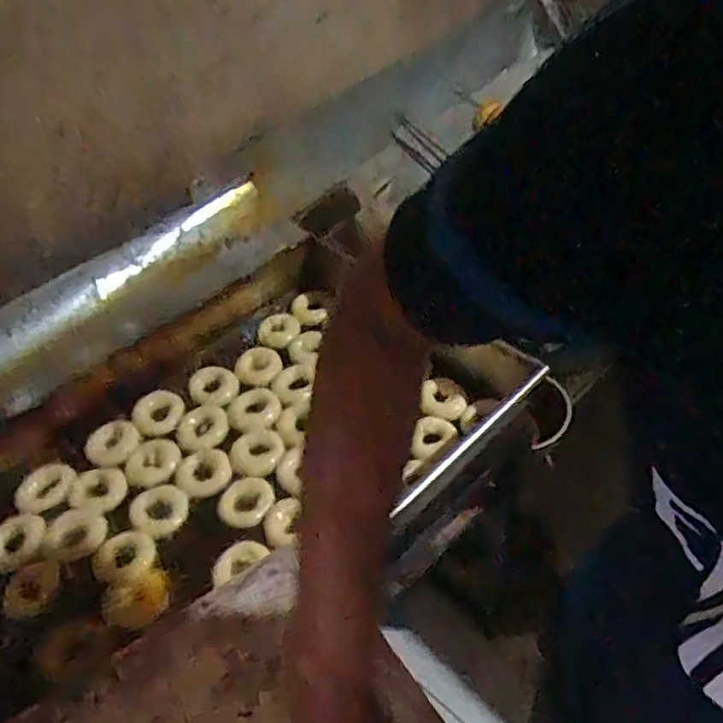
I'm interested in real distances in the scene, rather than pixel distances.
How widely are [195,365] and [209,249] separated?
0.188 m

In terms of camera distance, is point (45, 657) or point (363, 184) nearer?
point (45, 657)

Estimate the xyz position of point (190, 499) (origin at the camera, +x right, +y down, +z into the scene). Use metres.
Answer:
(-0.225, 0.181, 0.862)

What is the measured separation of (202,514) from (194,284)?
386 millimetres

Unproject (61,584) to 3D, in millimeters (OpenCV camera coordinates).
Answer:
(-366, 271, 800)

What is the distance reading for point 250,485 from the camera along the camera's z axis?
0.855m

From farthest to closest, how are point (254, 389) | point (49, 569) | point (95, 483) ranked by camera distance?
1. point (254, 389)
2. point (95, 483)
3. point (49, 569)

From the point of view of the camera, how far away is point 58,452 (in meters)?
0.930

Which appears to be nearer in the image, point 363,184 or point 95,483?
point 95,483

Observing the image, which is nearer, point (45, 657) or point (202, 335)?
point (45, 657)

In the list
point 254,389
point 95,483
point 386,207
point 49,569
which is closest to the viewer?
point 49,569

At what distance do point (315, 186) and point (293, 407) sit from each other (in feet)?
1.463

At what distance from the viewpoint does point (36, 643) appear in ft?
2.508

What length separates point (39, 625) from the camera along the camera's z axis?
30.56 inches

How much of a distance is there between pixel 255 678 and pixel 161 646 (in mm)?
112

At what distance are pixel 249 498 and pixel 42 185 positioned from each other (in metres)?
0.478

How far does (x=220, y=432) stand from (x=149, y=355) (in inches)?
6.56

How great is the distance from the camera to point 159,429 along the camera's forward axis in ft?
3.096

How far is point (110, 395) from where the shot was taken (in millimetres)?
962

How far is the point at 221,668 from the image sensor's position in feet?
1.969

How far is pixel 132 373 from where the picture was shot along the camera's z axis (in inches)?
38.22

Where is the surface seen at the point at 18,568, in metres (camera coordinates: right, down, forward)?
(-0.422, 0.255, 0.807)

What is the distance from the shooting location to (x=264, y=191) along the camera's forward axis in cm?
108.6
